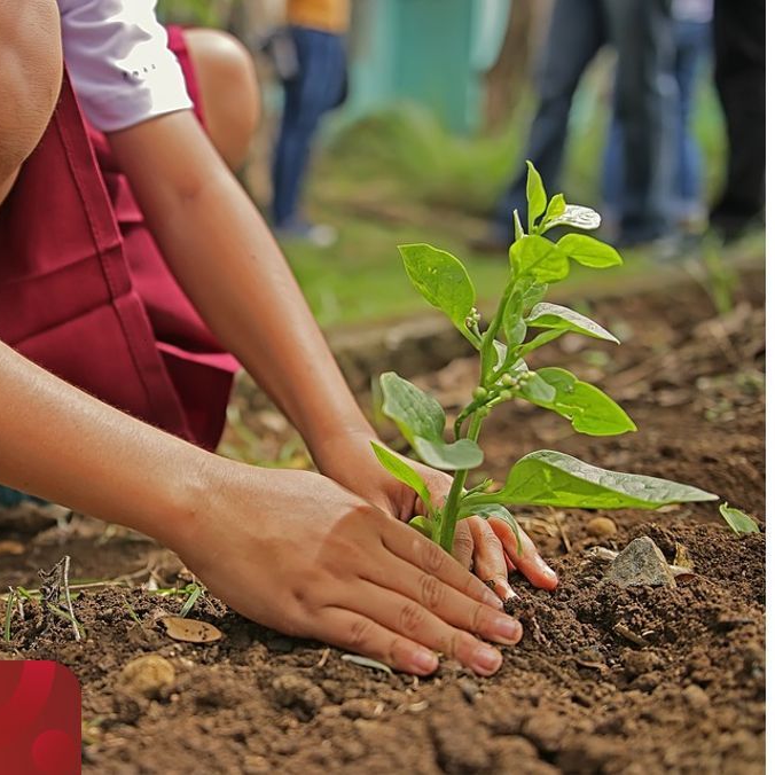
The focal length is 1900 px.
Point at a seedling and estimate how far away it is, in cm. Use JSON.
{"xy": [515, 383], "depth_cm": 89.0}
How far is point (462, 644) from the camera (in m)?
0.89
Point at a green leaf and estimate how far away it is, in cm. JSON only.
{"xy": [584, 486], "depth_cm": 87.5}
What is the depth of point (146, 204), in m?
1.17
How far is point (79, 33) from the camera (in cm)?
112.6
